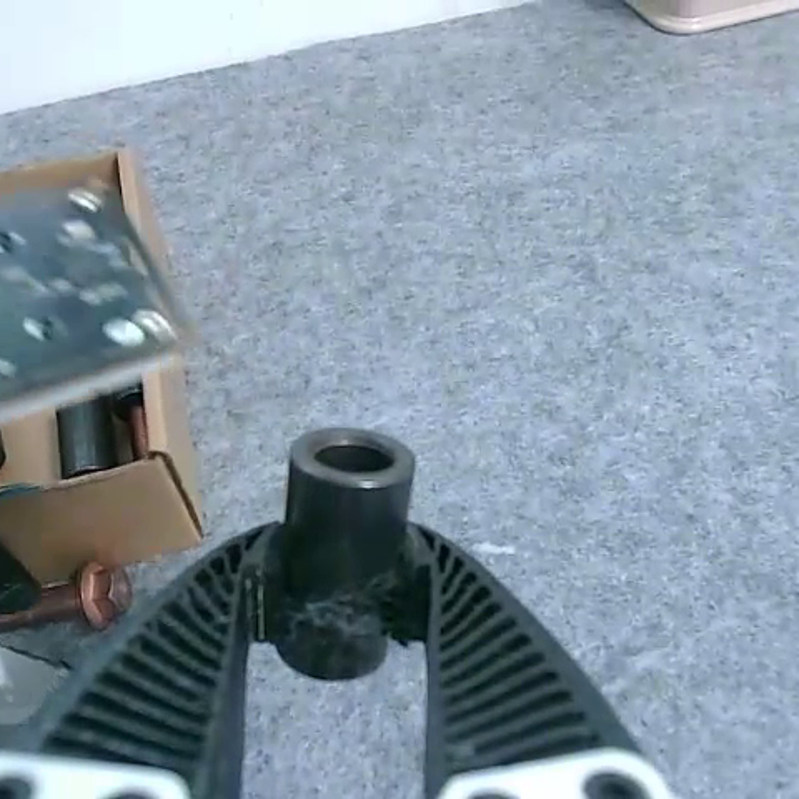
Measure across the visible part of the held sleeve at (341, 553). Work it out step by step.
True size ≈ 2.0 cm
Endpoints: (281, 540), (412, 570)
Size in the image = √((412 - 281)² + (570 - 540)²) = 134 px
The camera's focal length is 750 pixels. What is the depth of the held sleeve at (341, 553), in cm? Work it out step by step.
Depth = focal length × true size / size in the image = 750 × 2.0 / 134 = 11.2 cm
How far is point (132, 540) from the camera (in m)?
0.228
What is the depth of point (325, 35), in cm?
45.1
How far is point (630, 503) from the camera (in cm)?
24.4
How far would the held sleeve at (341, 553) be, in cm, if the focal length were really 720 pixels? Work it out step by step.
Depth = focal length × true size / size in the image = 720 × 2.0 / 134 = 10.7 cm
